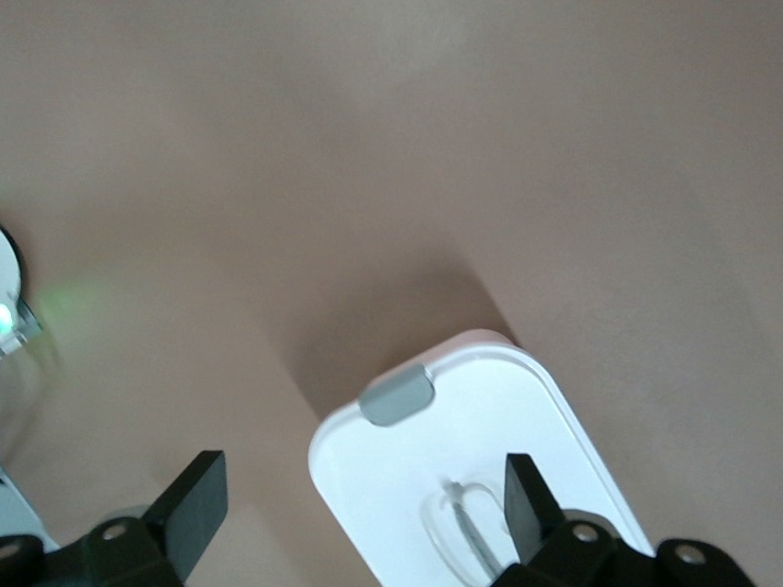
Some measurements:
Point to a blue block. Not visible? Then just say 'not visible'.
not visible
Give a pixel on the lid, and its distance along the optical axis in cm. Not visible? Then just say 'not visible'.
(515, 404), 38.5 centimeters
